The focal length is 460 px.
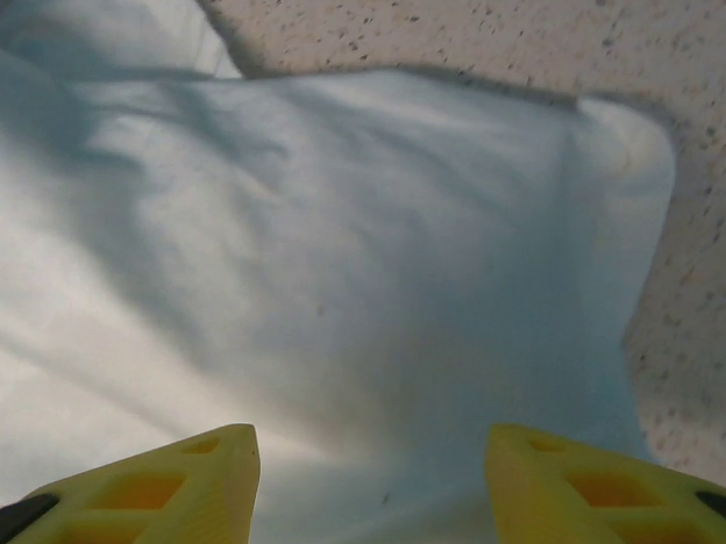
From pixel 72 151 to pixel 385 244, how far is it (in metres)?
0.110

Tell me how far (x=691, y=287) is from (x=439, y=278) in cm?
9.6

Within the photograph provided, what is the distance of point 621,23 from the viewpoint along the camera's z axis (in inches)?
6.89

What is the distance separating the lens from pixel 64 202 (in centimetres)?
14.5

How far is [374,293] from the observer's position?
0.138 metres

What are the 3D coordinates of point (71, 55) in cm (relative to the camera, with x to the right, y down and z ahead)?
(-14.8, -11.1, 23.2)

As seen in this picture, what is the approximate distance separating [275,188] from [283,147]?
0.017 metres

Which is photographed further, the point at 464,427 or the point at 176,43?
the point at 176,43

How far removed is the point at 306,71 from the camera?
20.2cm

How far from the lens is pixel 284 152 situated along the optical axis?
0.155 metres

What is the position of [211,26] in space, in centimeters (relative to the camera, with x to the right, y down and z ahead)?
(-7.2, -11.7, 21.6)

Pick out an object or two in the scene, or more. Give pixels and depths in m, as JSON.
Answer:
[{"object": "white fabric", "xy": [341, 251], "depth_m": 0.142}]

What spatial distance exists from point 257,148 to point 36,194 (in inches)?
2.80

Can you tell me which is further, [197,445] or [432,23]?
[432,23]

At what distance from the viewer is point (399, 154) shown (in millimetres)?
152

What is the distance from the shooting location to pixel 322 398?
0.133m

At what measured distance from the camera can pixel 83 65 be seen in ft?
0.751

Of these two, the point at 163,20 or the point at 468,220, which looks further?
the point at 163,20
